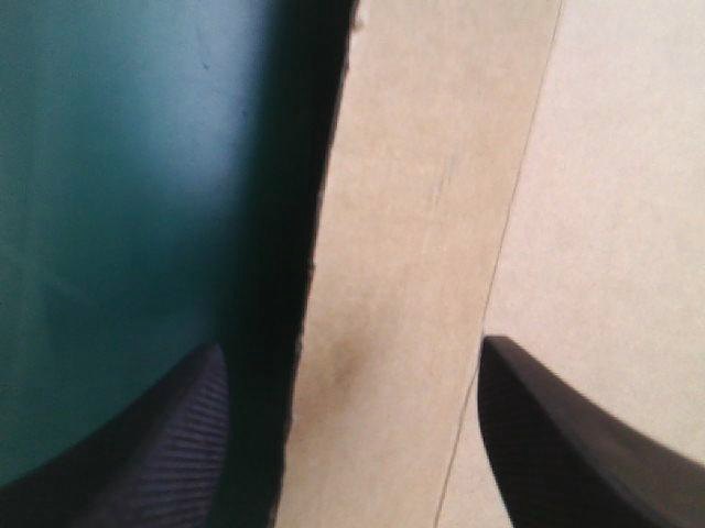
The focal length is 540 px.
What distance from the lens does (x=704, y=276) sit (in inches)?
9.45

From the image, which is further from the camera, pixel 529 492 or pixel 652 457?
pixel 529 492

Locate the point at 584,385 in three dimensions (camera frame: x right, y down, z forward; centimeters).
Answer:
(9.8, 6.2, 22.7)

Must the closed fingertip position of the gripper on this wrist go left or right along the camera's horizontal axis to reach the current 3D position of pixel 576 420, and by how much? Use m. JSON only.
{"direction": "right", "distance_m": 0.033}

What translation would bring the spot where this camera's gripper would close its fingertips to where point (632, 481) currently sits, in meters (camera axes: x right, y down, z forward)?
(0.033, -0.002, -0.054)

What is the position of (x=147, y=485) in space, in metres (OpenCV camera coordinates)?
(-0.028, 0.034, 0.076)

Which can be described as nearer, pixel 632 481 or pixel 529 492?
pixel 632 481

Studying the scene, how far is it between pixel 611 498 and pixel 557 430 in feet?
0.056

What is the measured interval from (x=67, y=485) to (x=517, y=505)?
0.074 meters

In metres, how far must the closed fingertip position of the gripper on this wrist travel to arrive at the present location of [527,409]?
0.040

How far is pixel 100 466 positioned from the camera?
7.2 centimetres

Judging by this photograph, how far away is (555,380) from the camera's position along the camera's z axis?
3.80 inches

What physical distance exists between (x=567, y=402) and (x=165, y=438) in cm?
6.3

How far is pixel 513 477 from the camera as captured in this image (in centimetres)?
10.0

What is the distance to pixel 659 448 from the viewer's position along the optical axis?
0.076 metres

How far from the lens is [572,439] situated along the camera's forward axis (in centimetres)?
7.7

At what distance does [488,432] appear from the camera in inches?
4.44

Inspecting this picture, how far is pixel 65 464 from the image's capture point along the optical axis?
2.89 inches

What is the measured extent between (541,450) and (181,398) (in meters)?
0.059

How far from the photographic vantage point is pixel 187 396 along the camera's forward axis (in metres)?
0.093

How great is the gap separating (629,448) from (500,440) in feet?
0.109

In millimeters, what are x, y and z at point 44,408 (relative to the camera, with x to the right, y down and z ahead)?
(-85, 48, 154)

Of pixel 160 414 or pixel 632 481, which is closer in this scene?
pixel 632 481
